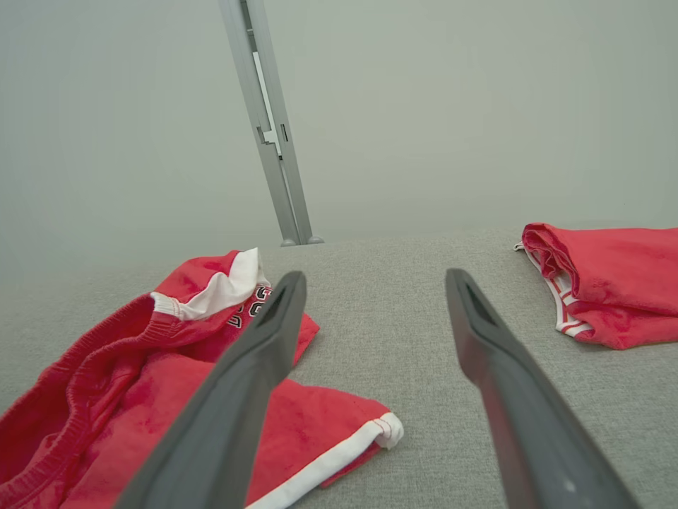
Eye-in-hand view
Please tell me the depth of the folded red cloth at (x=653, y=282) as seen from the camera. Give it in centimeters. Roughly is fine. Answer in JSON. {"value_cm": 27}
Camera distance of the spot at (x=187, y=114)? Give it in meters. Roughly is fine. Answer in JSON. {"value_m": 0.75}
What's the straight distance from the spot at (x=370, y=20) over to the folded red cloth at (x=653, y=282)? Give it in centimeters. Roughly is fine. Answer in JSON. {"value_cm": 61}
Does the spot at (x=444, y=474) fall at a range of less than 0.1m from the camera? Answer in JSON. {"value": false}
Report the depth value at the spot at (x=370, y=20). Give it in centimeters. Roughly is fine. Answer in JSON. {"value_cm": 63}
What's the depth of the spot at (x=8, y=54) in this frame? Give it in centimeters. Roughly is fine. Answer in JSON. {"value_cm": 72}
